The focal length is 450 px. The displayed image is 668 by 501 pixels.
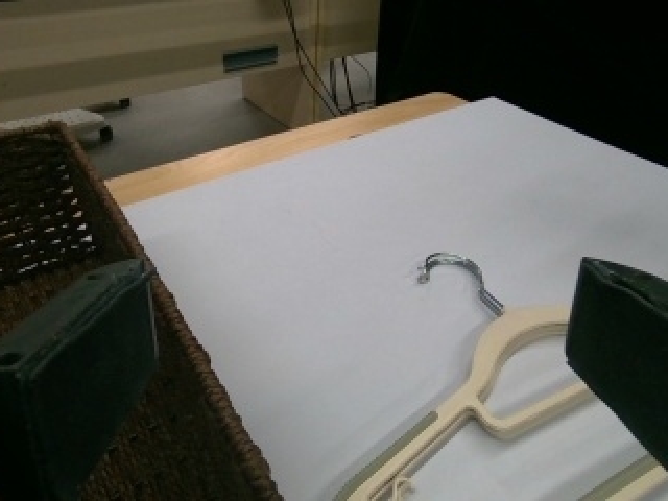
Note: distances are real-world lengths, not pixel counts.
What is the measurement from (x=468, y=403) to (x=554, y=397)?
0.194 feet

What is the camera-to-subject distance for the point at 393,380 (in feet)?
0.997

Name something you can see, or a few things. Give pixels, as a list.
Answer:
- hanger [495,387]

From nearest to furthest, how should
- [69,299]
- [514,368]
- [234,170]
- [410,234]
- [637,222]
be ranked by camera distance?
[69,299] → [514,368] → [410,234] → [637,222] → [234,170]

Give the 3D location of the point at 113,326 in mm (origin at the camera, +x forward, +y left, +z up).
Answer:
(74, 37, -13)

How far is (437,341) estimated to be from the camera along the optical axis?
333mm

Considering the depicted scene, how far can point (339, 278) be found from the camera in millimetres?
378

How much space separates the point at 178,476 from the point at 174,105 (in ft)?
6.955

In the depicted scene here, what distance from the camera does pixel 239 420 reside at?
0.471 ft

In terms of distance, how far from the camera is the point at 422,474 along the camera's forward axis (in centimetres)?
25.7

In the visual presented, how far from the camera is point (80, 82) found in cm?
126.9

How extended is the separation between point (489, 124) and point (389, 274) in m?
0.359

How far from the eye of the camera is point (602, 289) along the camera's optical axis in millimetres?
84

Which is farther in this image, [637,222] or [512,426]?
[637,222]

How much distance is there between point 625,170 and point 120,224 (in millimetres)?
569

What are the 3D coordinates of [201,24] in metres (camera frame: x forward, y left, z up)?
(1.370, 0.409, 0.698)

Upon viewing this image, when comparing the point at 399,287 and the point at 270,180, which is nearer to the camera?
the point at 399,287

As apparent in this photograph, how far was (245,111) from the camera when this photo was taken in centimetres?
207.0
